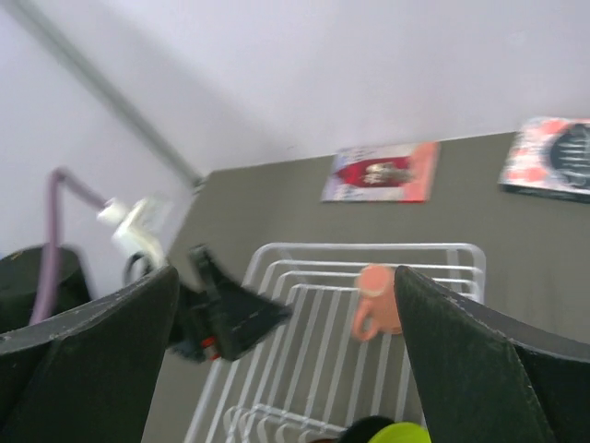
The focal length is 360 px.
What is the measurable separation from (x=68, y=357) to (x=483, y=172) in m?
0.63

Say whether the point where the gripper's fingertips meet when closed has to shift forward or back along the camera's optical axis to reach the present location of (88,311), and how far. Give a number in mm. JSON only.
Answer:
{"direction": "back", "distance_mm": 55}

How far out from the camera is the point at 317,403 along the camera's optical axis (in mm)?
494

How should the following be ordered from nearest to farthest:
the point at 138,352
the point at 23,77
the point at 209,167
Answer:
the point at 138,352, the point at 23,77, the point at 209,167

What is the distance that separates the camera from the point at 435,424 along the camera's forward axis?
108 mm

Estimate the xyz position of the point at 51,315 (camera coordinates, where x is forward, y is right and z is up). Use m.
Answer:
(0.220, -0.150, -0.056)

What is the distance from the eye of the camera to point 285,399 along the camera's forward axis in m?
0.52

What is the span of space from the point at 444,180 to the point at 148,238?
49.4 centimetres

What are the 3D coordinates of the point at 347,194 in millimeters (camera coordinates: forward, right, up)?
(691, 99, 58)

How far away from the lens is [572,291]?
1.421 feet

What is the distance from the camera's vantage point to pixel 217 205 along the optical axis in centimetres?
86.9

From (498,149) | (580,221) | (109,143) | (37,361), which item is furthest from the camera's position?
(109,143)

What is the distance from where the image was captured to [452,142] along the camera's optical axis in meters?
0.65

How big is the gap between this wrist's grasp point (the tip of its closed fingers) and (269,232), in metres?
0.59

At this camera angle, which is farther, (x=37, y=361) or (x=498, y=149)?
(x=498, y=149)

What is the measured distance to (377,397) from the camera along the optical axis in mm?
463

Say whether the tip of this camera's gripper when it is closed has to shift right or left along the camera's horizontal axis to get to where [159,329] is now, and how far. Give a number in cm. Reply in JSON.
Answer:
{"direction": "left", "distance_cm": 4.4}

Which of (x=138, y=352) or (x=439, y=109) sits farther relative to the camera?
(x=439, y=109)

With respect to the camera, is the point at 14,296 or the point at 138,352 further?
the point at 14,296

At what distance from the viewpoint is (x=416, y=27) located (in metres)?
0.52

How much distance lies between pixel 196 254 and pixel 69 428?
22.3 cm

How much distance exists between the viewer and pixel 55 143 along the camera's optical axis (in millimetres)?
723

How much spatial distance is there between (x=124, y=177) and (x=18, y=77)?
0.27 meters

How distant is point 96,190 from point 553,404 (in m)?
0.88

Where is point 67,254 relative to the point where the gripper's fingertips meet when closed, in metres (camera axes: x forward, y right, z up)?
(0.096, -0.152, 0.000)

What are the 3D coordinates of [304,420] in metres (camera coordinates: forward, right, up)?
(0.483, 0.013, -0.263)

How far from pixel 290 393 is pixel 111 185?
61.0 centimetres
